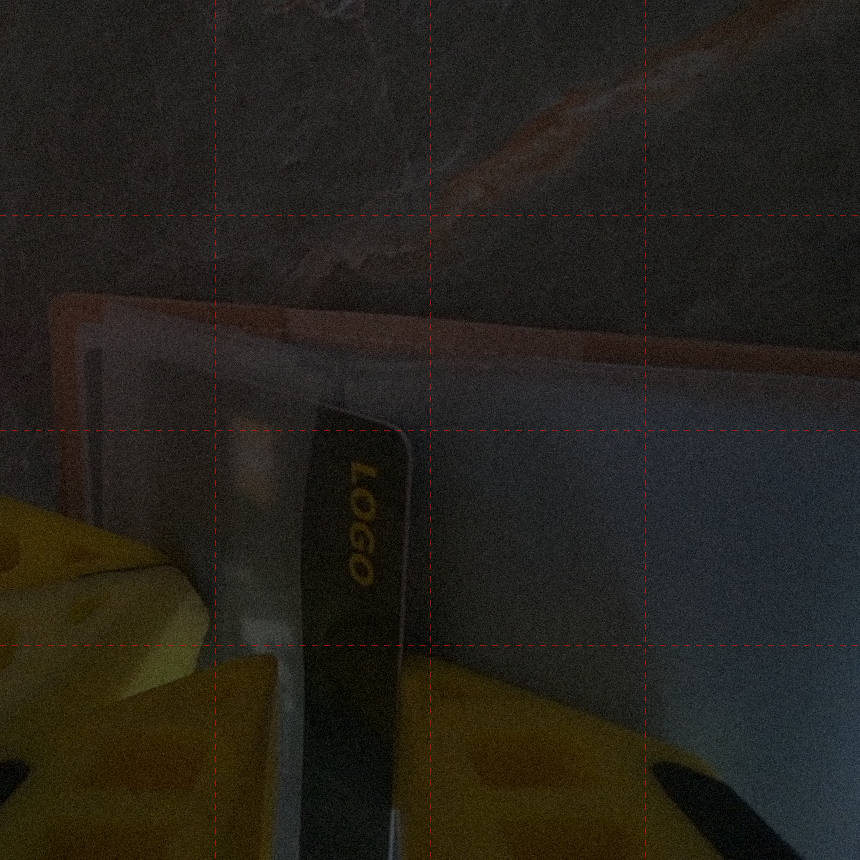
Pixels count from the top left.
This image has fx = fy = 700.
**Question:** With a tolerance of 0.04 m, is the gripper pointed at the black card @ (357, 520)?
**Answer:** Yes.

